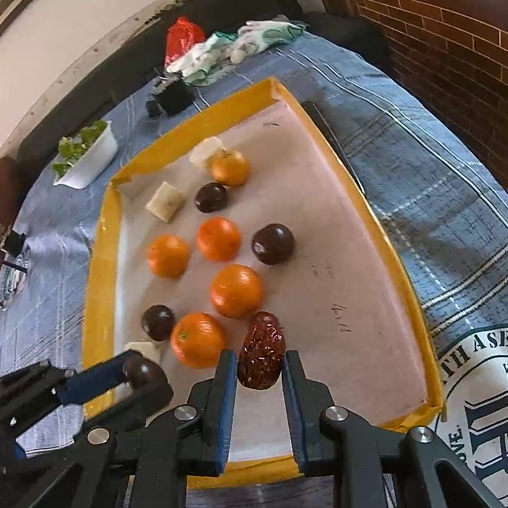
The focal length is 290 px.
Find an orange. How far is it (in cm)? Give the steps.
Location: (237, 285)
Edges: (236, 264), (236, 318)
Size in pixels = 318 - 264 = 54 px
Real size ≈ 3.5 cm
Depth = focal length × real size / size in pixels = 290 × 3.5 / 54 = 18.8 cm
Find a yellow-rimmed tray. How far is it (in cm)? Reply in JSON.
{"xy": [343, 300], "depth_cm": 16.9}
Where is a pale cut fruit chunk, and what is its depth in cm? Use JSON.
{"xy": [168, 199], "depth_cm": 25.7}
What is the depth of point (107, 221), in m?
0.28
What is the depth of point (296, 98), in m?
0.28
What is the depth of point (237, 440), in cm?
16.3
